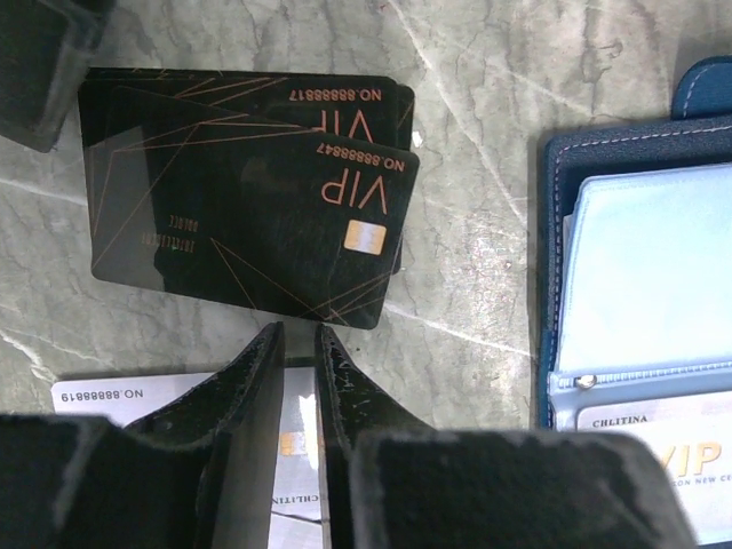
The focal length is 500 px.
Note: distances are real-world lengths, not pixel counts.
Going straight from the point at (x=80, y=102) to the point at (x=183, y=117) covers 2.7 cm.
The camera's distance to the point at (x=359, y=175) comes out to 14.1 cm.
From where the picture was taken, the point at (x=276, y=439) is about 12.3 cm away.
